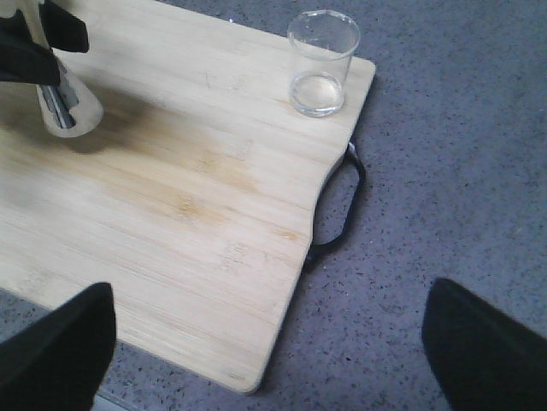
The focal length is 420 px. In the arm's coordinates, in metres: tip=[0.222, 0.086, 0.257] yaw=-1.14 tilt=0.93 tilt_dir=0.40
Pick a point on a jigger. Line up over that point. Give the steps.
Jigger: at (71, 109)
Spot straight below the gripper: (268, 390)
Offset right in the picture ≈ -0.131 m
Offset up in the picture ≈ 0.169 m
Picture right, in the arm's axes = (cos(yaw), sin(yaw)) = (cos(-1.14), sin(-1.14)) = (0.418, -0.909)
Picture up, in the arm's axes = (-sin(yaw), cos(yaw)) = (0.909, 0.418)
Move = offset right × picture right + offset up × picture up = -0.131 × (0.418, -0.909) + 0.169 × (0.909, 0.418) = (0.099, 0.190) m
Target = tip + move = (0.222, 0.086) + (0.099, 0.190) = (0.321, 0.276) m
Length of the move = √(0.099² + 0.190²) = 0.214 m
Lined up before the move (within 0.02 m)? 0.214 ≥ 0.02, so no
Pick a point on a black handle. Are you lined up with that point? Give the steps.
Black handle: at (318, 252)
Spot straight below the gripper: (268, 390)
Offset right in the picture ≈ 0.033 m
Offset up in the picture ≈ 0.079 m
Picture right, in the arm's axes = (cos(yaw), sin(yaw)) = (cos(-1.14), sin(-1.14)) = (0.418, -0.909)
Picture up, in the arm's axes = (-sin(yaw), cos(yaw)) = (0.909, 0.418)
Move = offset right × picture right + offset up × picture up = 0.033 × (0.418, -0.909) + 0.079 × (0.909, 0.418) = (0.086, 0.003) m
Target = tip + move = (0.222, 0.086) + (0.086, 0.003) = (0.308, 0.089) m
Length of the move = √(0.086² + 0.003²) = 0.086 m
Lined up (within 0.02 m)? 0.086 ≥ 0.02, so no
